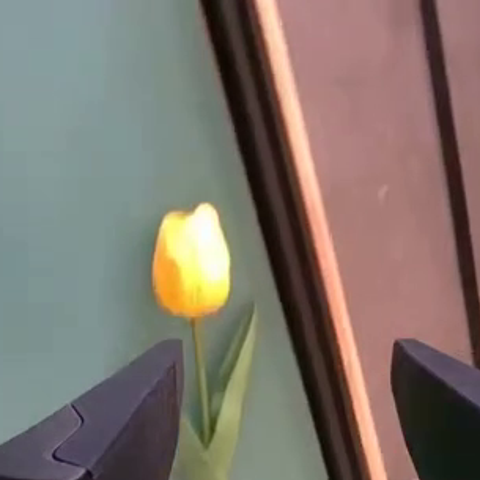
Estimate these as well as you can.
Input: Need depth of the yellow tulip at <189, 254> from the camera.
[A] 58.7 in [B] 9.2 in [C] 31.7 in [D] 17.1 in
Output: [B] 9.2 in
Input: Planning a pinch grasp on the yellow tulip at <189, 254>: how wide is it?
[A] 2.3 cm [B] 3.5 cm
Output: [B] 3.5 cm
